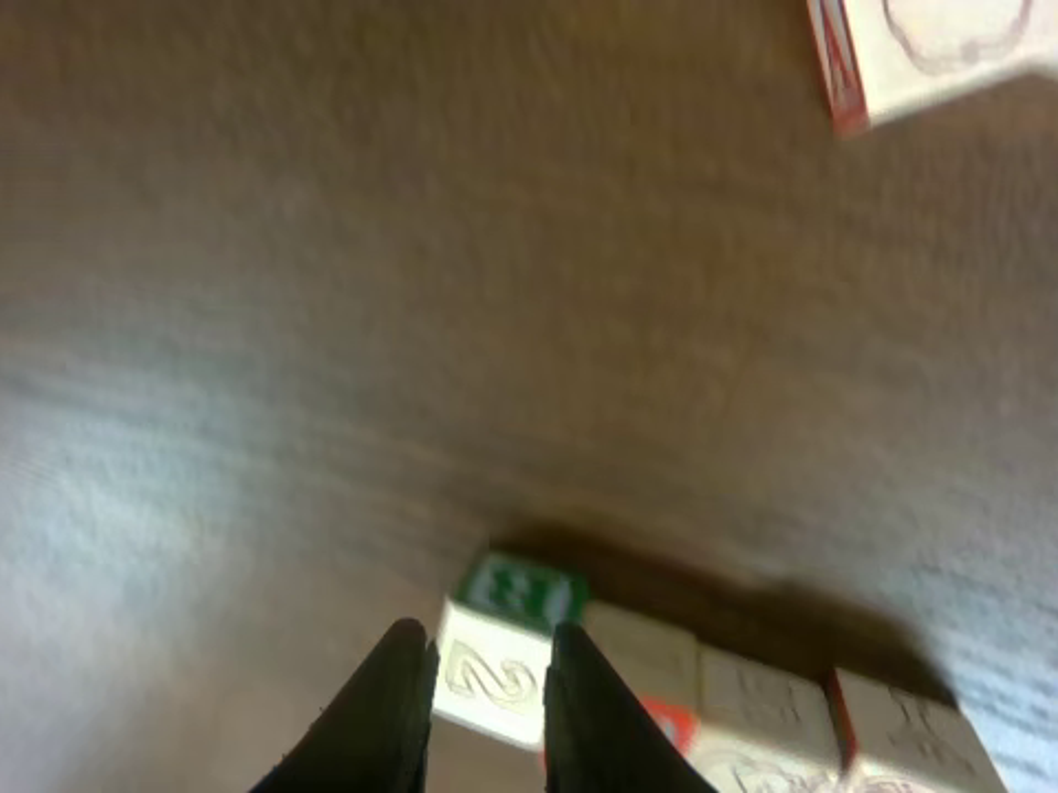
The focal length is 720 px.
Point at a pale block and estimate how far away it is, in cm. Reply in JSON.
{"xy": [765, 750], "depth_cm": 15.0}
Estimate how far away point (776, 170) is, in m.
0.149
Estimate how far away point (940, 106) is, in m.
0.138
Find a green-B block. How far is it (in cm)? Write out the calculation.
Location: (516, 591)
Edge pixels: (471, 575), (579, 611)
Apparent span = √((579 - 471)² + (611 - 575)²) = 114 px
Real span ≈ 2.8 cm
Depth = focal length · real span / apparent span = 720 · 2.8 / 114 = 17.7 cm
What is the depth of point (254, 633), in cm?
22.0
